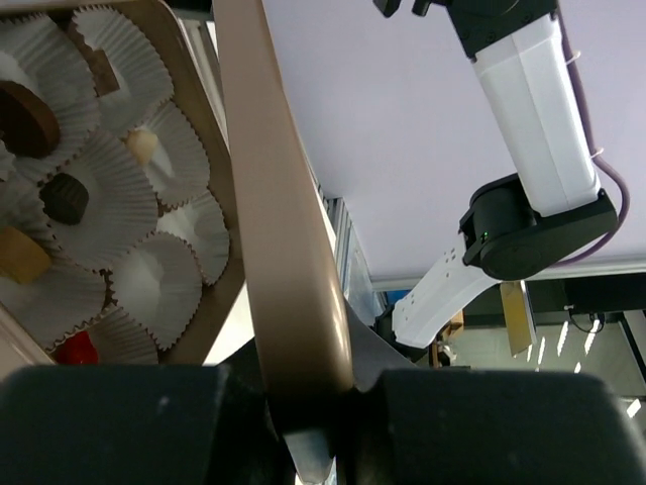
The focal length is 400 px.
(1) Distance of the surface at (351, 72) from the lens?
(A) 61.9 centimetres (B) 39.0 centimetres
Solution: A
(2) Tell me if the surface at (335, 224) is beyond 100 centimetres from the camera.
(A) Yes (B) No
Solution: B
(3) Does the surface at (284, 240) or the surface at (368, 135) sit farther from the camera?
(A) the surface at (284, 240) (B) the surface at (368, 135)
Solution: B
(4) What distance separates the surface at (424, 297) from the camera?
(A) 105.7 centimetres (B) 50.9 centimetres (C) 24.5 centimetres (D) 11.8 centimetres
Solution: B
(5) Can you tell if the surface at (253, 152) is more than 15 centimetres away from the camera?
(A) No (B) Yes
Solution: A
(6) how far is the surface at (335, 224) from the surface at (351, 72) in real life
(A) 27.5 centimetres (B) 40.6 centimetres (C) 59.8 centimetres
Solution: A
